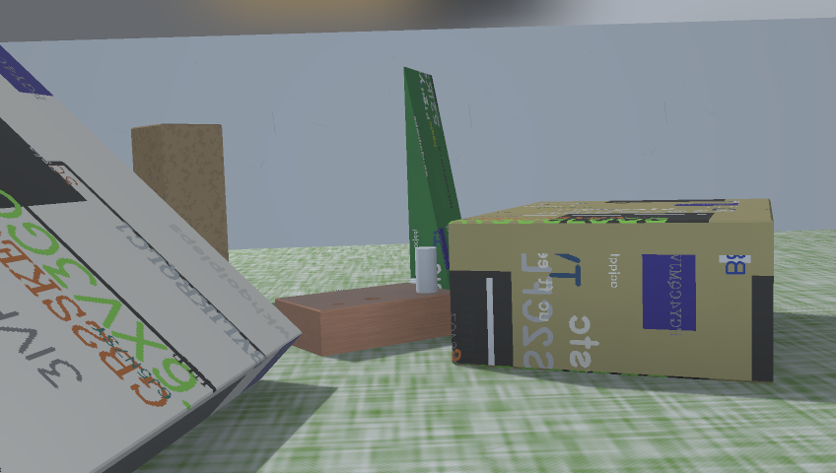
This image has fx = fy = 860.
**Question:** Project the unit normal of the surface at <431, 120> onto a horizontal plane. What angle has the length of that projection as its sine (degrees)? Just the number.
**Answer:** 80

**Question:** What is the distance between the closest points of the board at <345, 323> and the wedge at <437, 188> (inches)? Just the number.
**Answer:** 3.0

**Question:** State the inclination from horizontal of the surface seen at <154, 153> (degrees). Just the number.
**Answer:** 90

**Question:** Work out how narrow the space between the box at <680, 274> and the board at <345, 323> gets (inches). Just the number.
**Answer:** 0.6

